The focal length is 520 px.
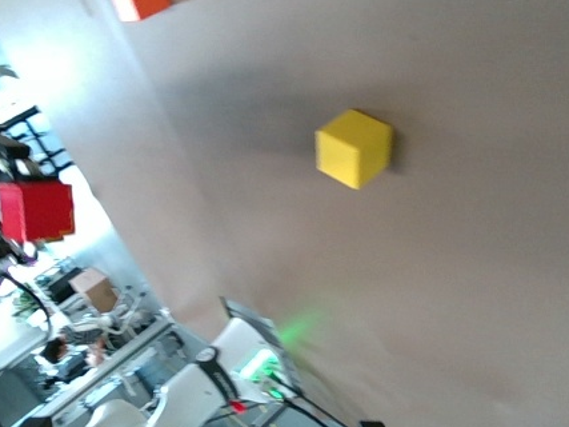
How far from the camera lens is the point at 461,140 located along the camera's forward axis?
0.456 meters

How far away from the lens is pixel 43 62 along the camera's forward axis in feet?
3.911

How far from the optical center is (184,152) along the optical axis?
0.890 metres

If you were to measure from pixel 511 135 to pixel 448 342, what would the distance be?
302 mm

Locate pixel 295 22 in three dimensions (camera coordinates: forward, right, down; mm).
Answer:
(521, 9, -188)

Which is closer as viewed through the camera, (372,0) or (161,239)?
(372,0)

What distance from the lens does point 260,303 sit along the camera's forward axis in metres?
1.021

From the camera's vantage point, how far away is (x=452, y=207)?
1.656 feet

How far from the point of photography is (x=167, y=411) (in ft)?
3.201

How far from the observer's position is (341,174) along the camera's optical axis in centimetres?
51.3

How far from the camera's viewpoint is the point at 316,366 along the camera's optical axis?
0.990 metres

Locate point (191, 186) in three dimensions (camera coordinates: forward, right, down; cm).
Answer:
(95.4, -17.4, -5.0)

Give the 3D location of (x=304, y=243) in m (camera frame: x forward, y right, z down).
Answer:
(0.757, 0.028, 0.045)

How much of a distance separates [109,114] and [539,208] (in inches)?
34.17

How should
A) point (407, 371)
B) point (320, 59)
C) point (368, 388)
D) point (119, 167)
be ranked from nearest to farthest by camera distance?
point (320, 59), point (407, 371), point (368, 388), point (119, 167)

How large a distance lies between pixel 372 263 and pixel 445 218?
15.5cm

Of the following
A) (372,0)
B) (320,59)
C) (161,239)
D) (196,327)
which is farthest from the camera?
(196,327)

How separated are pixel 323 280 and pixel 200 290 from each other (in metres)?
0.582

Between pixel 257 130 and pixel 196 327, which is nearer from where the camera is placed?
pixel 257 130

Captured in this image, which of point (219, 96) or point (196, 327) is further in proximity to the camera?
point (196, 327)

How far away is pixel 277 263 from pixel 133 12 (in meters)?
0.434

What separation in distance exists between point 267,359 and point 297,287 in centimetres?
31.4

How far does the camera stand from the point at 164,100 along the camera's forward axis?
83.4 cm
